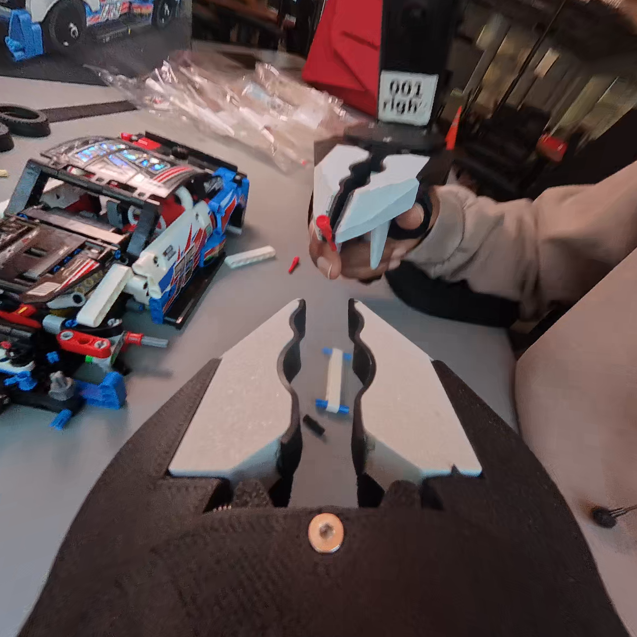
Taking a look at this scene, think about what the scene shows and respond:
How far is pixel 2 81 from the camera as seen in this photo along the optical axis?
0.391 meters

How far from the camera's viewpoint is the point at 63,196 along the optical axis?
0.733 ft

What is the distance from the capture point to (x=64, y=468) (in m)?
0.138

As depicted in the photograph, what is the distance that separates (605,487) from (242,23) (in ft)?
5.449

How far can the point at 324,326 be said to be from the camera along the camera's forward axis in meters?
0.260

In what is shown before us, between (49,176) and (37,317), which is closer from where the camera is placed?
(37,317)

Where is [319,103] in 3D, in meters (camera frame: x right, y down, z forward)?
(0.005, -0.348, 0.501)

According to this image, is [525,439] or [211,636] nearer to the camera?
[211,636]

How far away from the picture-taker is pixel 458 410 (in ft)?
0.248

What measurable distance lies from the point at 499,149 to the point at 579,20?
2.392 meters

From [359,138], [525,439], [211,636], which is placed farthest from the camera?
[525,439]

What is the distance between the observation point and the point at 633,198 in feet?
0.832

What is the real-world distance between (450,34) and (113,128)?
40.3 centimetres

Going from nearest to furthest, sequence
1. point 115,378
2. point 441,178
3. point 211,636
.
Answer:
point 211,636, point 115,378, point 441,178

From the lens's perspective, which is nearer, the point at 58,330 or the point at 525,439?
the point at 58,330

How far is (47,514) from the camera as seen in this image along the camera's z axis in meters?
0.125

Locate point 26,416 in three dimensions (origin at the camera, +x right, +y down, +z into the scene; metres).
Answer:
(-0.142, 0.049, 0.148)

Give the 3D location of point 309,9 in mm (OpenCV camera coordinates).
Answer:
(-60, -2620, 2662)

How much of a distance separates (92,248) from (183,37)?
1.892ft

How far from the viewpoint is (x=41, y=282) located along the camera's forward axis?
14.8 centimetres

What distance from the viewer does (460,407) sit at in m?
0.077

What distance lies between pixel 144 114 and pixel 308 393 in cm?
50.1

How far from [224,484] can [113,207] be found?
260mm
